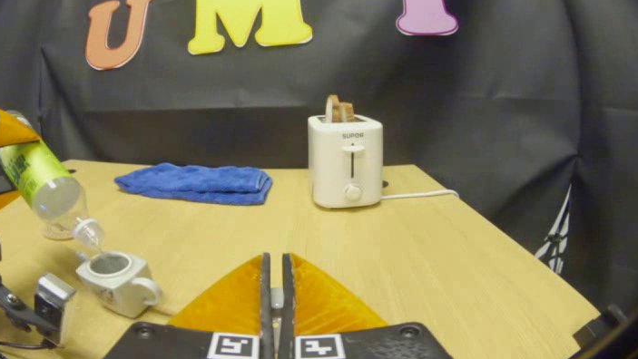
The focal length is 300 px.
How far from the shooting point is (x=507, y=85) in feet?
1.899

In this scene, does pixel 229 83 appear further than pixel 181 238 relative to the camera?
Yes

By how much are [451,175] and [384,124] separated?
0.237m

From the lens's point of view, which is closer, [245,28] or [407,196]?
[407,196]

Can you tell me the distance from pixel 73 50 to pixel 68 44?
0.044 meters

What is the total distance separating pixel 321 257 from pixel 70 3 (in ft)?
4.382

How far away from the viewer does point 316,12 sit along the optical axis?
1.950ft

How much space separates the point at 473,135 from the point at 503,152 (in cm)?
10.7

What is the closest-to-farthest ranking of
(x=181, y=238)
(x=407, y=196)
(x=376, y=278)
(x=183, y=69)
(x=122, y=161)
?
1. (x=376, y=278)
2. (x=181, y=238)
3. (x=407, y=196)
4. (x=183, y=69)
5. (x=122, y=161)

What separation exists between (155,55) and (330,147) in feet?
2.084

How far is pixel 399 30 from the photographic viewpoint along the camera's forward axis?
0.568m

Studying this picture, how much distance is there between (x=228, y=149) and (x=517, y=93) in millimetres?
788

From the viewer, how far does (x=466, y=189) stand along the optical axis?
2.302 ft

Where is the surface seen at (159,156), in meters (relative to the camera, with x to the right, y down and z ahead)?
(-0.471, -0.063, 0.759)

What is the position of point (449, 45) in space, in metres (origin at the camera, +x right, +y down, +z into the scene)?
(0.328, -0.341, 0.570)

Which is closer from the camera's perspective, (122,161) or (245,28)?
(245,28)

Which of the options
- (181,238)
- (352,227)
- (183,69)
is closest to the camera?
(181,238)

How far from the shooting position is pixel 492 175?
2.200 ft

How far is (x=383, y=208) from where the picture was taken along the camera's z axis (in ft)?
1.655

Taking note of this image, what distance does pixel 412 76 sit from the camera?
2.034ft

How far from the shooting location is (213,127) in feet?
2.347

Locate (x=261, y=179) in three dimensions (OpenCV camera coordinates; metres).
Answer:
(-0.126, 0.003, 0.633)

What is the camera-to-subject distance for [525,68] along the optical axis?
1.794 ft
